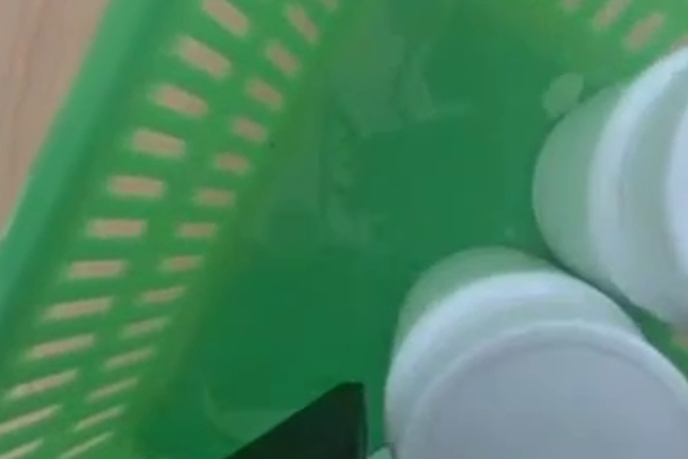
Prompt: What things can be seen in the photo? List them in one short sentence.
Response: There is a green plastic basket, two white containers with lids, a dark pointed object at the bottom edge and a light wood-coloured surface.

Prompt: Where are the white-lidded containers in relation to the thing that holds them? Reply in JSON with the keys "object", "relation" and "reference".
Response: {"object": "white-lidded containers", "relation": "in", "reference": "green basket"}

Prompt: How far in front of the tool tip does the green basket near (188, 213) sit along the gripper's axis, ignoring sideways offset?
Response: 1.3 in

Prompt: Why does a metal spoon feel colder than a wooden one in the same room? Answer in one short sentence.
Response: Metal conducts heat away from your hand faster than wood does.

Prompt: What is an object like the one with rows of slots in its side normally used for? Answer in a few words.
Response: Holding and carrying things

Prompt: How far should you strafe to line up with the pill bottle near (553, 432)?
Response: 0.1 in right

